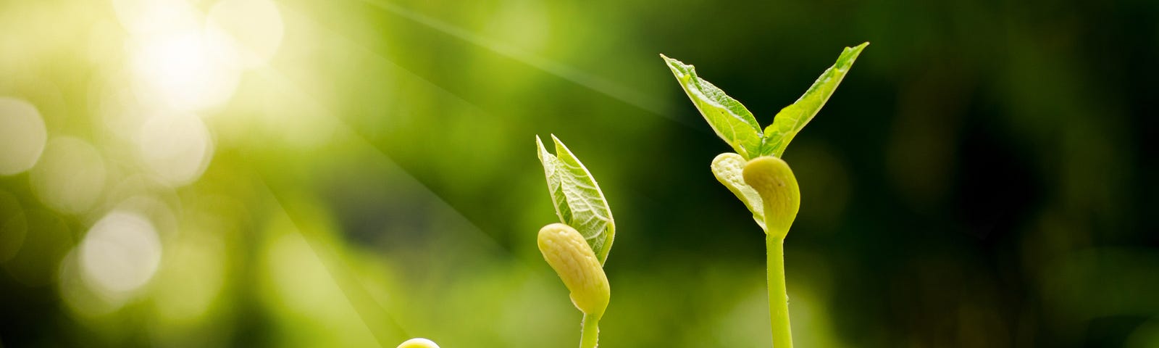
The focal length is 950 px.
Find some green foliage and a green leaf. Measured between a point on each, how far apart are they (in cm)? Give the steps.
Green foliage: pixel (745, 119), depth ≈ 14.9 cm
Green leaf: pixel (577, 197), depth ≈ 15.3 cm
Offset in the image plane ≈ 2.9 cm
Depth offset = 15.3 − 14.9 = 0.4 cm
Distance = √(offset in the image plane² + depth offset²) = √(2.9² + 0.4²) = 2.9 cm
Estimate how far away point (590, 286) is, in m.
0.149
